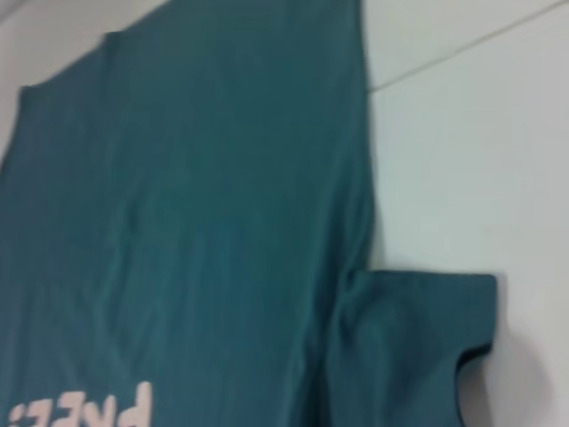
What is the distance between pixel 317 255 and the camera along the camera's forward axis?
0.345 meters

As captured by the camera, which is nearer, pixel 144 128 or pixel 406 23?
pixel 406 23

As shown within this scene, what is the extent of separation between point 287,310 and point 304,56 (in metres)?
0.222

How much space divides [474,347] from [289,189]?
17.6 centimetres

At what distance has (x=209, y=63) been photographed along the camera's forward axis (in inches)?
20.97

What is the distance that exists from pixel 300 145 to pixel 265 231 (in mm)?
72

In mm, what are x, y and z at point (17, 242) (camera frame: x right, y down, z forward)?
(-296, 29, 591)

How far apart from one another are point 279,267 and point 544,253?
16.3cm

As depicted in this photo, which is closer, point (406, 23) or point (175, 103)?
point (406, 23)

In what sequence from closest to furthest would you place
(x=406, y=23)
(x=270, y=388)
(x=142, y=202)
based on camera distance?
(x=270, y=388)
(x=406, y=23)
(x=142, y=202)

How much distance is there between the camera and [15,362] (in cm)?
48.9

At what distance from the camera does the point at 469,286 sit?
281mm

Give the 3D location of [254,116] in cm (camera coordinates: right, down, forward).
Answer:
(-2.9, -8.3, 45.3)

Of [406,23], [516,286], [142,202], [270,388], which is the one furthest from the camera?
[142,202]

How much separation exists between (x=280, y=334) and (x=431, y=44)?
0.222 meters

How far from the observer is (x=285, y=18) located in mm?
492

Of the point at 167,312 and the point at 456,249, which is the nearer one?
the point at 456,249

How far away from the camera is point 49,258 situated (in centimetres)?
53.9

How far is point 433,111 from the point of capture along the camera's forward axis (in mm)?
348

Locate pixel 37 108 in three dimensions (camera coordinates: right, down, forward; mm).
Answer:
(-337, -144, 727)

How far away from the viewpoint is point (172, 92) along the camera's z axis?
1.805ft

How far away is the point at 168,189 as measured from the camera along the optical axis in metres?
0.478

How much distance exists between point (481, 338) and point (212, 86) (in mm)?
350
